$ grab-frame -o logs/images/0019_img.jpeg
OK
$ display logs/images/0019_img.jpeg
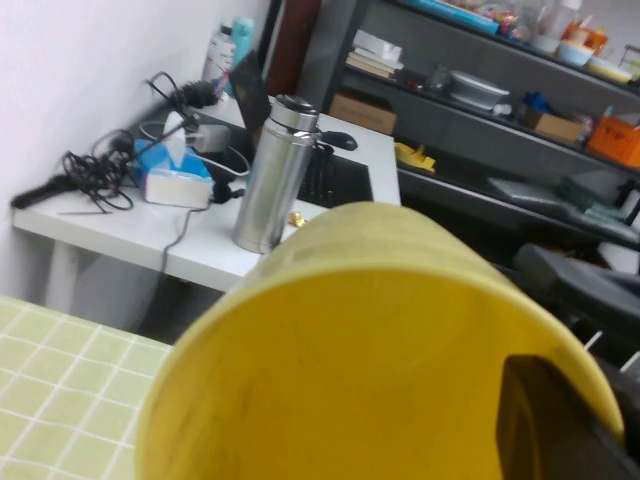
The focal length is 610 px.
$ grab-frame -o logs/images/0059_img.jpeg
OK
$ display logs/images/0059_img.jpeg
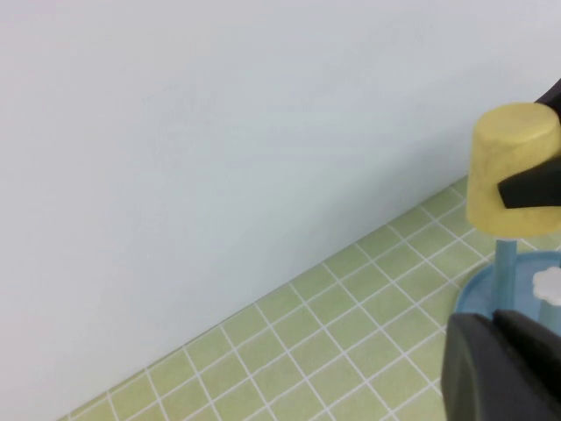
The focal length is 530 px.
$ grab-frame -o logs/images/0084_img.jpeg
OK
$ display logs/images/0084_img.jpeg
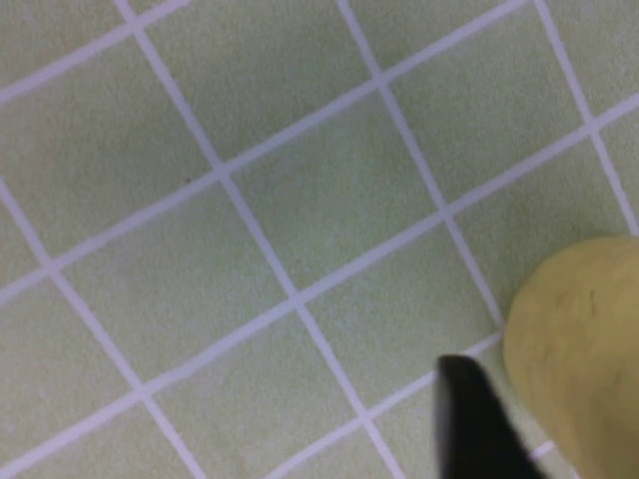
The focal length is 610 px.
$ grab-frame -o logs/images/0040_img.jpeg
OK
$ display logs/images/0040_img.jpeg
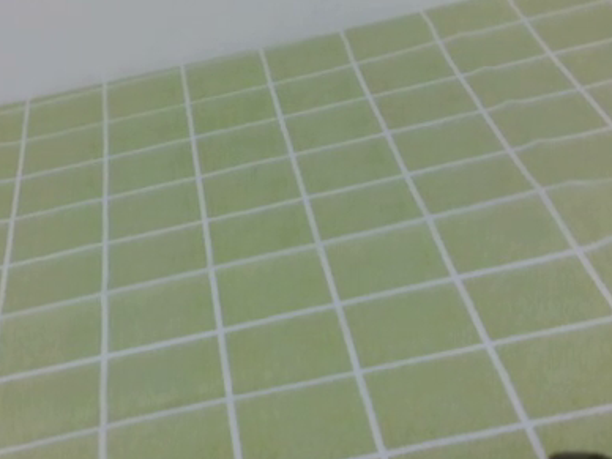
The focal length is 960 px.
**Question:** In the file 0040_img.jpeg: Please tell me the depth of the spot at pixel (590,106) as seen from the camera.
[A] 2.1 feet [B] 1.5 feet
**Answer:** B

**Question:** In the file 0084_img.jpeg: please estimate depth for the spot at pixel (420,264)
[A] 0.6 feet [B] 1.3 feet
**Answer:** A

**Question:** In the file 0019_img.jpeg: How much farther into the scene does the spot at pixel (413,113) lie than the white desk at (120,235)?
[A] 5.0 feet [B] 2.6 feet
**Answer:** A

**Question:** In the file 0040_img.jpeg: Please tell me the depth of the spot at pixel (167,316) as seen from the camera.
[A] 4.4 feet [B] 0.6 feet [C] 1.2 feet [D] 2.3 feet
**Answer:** C

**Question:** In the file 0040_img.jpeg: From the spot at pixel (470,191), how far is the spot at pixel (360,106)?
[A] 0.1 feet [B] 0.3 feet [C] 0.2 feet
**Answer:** B

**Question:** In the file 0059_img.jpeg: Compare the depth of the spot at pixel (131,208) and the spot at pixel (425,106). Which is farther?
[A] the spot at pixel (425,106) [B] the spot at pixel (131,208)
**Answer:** A

